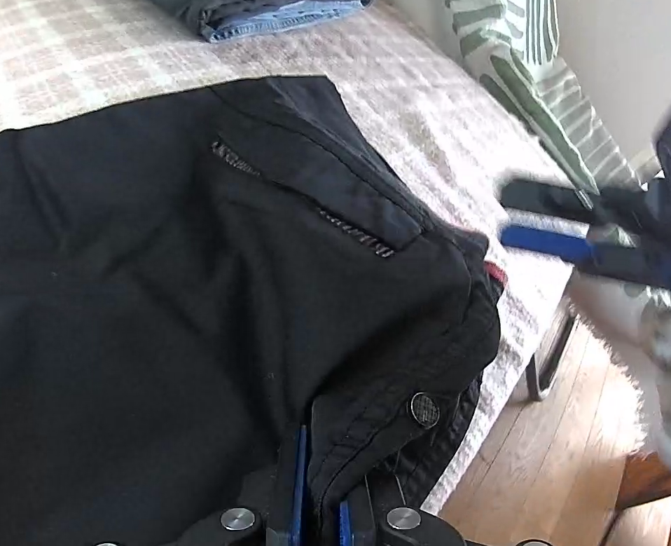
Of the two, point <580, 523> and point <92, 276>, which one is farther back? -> Point <580, 523>.
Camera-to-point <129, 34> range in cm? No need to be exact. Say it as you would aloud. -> Twenty-seven centimetres.
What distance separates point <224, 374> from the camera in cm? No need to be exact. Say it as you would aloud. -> Sixteen centimetres.
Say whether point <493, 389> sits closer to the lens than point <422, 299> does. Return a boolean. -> False
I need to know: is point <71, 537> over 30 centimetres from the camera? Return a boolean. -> False
